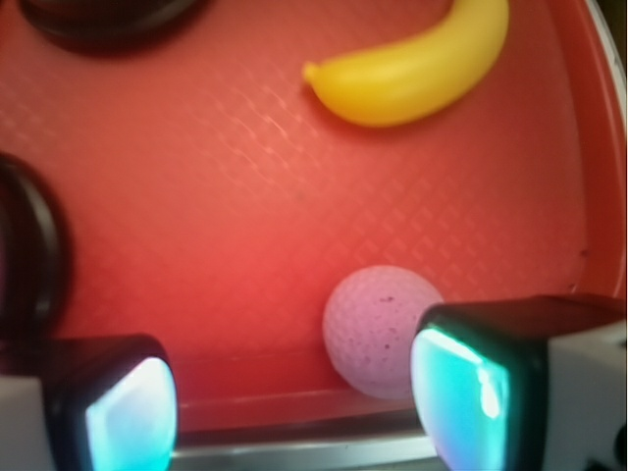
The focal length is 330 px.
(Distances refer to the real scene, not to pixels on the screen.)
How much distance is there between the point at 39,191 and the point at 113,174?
2.5cm

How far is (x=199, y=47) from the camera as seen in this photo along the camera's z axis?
119 mm

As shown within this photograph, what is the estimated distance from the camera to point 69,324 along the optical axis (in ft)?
0.361

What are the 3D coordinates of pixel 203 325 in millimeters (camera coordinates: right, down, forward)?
(-34, 31, 116)

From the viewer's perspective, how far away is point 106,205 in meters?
0.113

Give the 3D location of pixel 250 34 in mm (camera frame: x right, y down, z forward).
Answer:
(-18, -79, 121)

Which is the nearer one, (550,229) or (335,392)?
(335,392)

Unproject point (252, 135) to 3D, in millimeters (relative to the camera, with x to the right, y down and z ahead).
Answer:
(-17, -39, 120)

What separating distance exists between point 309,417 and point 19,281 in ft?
0.336

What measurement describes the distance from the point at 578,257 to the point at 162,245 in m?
0.176

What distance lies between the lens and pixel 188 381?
111mm

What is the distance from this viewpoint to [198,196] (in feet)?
0.384

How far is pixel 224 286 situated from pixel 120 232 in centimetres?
4.2

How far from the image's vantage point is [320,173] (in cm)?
12.2

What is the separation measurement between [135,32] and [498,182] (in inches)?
6.03

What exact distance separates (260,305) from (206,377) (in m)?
0.031

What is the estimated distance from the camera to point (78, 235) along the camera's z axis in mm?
111

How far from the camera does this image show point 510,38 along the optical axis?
134mm

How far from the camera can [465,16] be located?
0.351 feet
